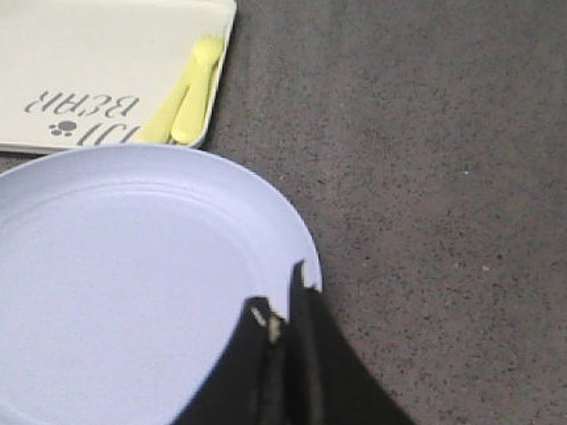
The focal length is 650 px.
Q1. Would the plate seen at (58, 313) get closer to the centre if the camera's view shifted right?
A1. no

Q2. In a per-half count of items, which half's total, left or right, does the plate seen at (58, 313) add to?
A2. left

